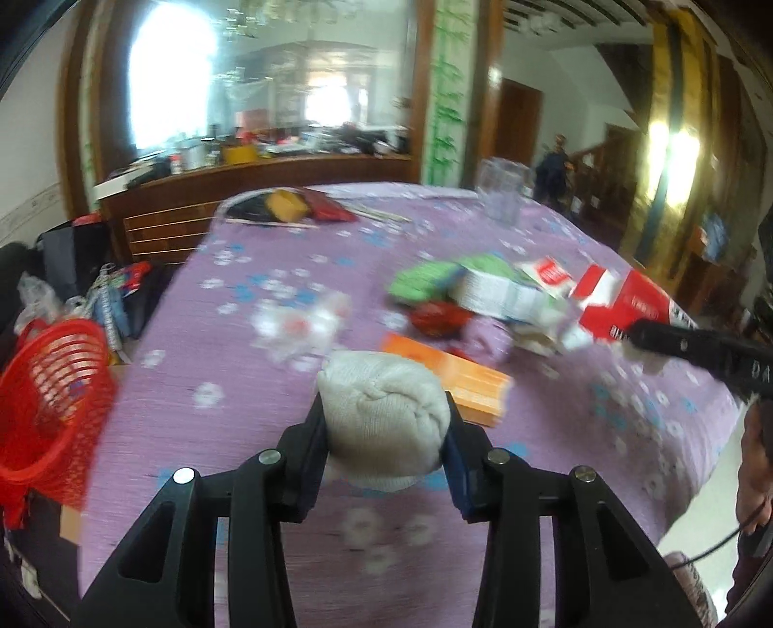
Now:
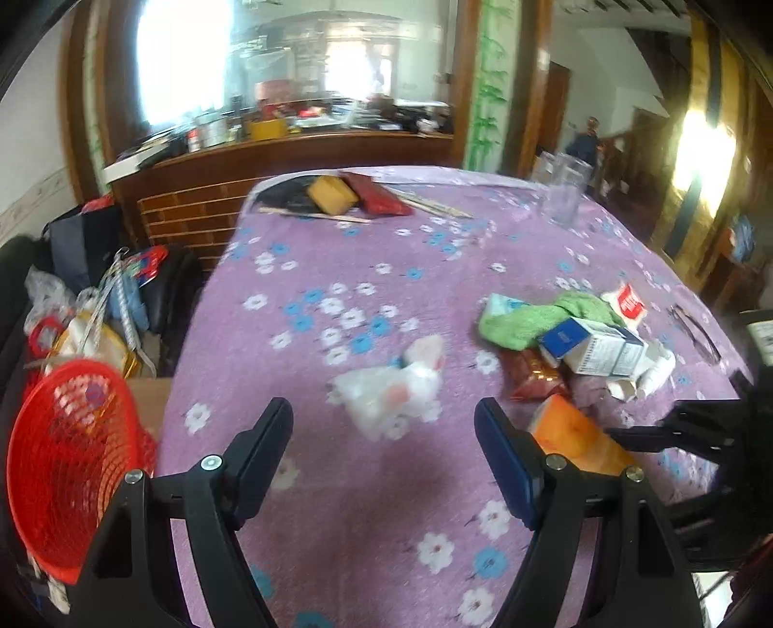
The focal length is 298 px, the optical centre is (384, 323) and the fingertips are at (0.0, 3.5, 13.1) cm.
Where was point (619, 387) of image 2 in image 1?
[538, 343]
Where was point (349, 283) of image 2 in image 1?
[288, 269]
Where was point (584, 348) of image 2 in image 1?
[464, 283]
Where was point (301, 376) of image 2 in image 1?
[237, 330]
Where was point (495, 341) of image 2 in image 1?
[398, 295]
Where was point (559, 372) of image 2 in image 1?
[452, 314]
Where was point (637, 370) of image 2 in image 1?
[544, 319]
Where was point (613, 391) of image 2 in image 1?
[533, 347]
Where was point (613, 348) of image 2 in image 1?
[498, 287]
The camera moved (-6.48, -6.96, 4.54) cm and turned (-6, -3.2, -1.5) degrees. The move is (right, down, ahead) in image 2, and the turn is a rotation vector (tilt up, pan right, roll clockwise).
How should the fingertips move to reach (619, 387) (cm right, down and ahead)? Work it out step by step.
In image 1: (538, 343)
Lens distortion: too large to triangulate
Depth ≈ 22.3 cm
Right of the camera ≈ 23.5 cm
Down from the camera ≈ 6.4 cm
Offset = (right, down, depth) - fingertips = (23.5, 6.4, 22.3) - (0.0, 3.5, 13.1) = (23.5, 2.9, 9.2) cm
Would closing now pinch that exact spot? no
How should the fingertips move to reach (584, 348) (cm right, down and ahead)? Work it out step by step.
In image 1: (464, 283)
Lens distortion: too large to triangulate
Depth ≈ 18.4 cm
Right of the camera ≈ 14.9 cm
Down from the camera ≈ 1.9 cm
Offset = (right, down, depth) - fingertips = (14.9, 1.9, 18.4) - (0.0, 3.5, 13.1) = (14.9, -1.6, 5.3) cm
Would closing now pinch that exact spot? no
